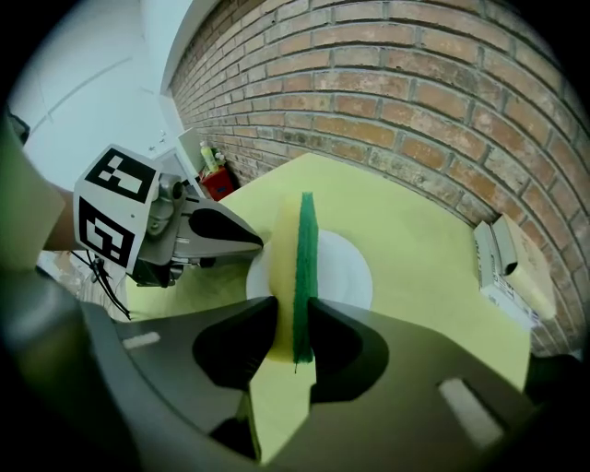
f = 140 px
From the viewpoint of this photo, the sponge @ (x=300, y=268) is 10.5 cm away.
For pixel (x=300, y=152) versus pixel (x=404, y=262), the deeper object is pixel (x=300, y=152).
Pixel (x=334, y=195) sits 27.7 cm from the camera.
